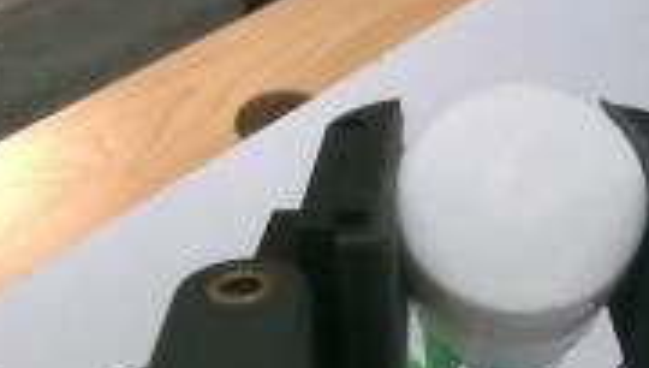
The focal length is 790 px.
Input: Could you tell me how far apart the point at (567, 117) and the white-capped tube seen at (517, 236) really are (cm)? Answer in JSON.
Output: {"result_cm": 1.7}
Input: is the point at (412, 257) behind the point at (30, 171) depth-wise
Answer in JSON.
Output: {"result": false}
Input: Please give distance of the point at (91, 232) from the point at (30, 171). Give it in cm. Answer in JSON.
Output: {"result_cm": 7.5}
